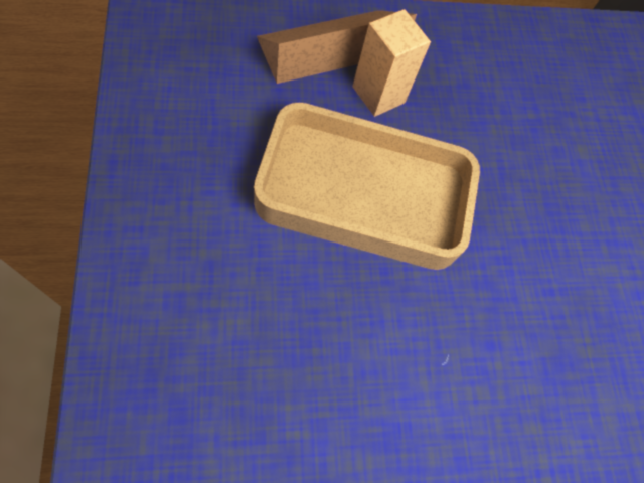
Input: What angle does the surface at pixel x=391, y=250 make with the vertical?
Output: 0°.
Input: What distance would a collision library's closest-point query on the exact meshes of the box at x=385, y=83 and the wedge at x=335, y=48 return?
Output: 14 mm.
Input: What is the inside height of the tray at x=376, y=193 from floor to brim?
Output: 18 mm.
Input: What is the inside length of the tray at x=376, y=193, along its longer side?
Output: 127 mm.
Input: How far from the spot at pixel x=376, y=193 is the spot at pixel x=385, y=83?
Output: 72 mm.
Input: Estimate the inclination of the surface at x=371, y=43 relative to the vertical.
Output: 0°.
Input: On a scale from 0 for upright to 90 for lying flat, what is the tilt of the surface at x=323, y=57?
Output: 0°.
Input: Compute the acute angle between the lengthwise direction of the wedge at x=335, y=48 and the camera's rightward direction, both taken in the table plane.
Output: 21°.
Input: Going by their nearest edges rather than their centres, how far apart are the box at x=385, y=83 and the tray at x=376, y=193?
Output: 22 mm.
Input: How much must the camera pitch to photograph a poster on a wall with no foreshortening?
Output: 67°.
